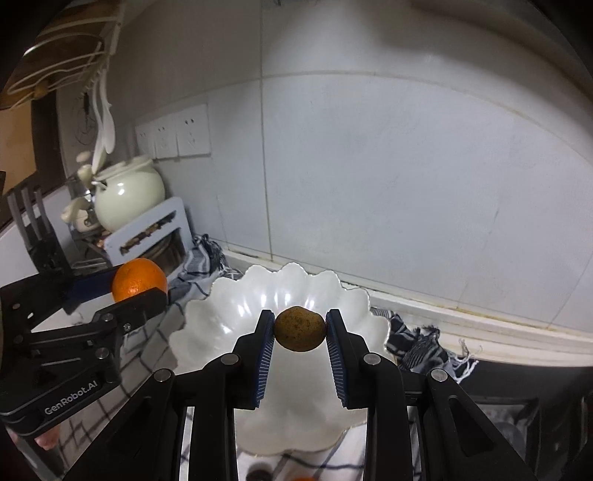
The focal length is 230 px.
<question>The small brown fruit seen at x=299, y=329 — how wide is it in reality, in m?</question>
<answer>0.026 m</answer>
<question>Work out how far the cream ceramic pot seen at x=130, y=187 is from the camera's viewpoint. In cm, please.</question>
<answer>30.6 cm</answer>
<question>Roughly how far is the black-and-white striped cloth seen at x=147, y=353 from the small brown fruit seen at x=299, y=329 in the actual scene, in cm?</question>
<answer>32.7 cm</answer>
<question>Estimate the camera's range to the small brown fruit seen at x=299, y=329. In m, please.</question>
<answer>0.106 m</answer>
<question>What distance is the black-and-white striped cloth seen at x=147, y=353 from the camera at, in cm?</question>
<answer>28.3 cm</answer>
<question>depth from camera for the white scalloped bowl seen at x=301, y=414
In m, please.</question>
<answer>0.226 m</answer>
